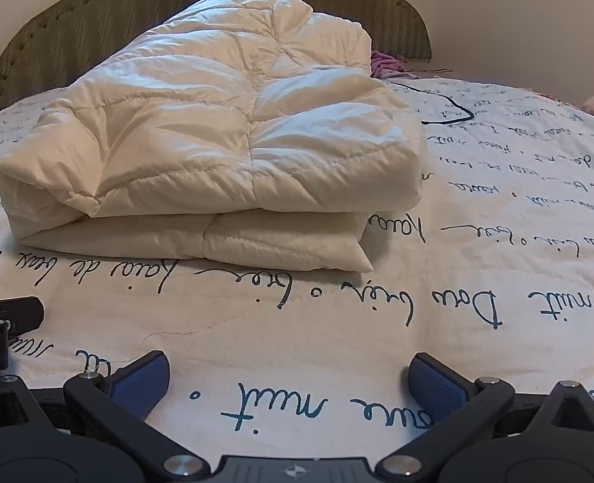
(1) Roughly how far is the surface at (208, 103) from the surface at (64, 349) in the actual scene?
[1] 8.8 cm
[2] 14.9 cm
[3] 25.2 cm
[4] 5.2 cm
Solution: [2] 14.9 cm
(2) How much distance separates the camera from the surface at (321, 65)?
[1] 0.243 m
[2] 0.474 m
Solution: [1] 0.243 m
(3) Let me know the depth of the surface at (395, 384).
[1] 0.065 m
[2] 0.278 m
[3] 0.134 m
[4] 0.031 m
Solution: [3] 0.134 m
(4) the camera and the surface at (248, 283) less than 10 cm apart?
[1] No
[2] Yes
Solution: [1] No
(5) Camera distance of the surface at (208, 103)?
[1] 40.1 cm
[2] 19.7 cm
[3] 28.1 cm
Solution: [2] 19.7 cm
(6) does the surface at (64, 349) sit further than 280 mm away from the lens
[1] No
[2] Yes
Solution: [1] No
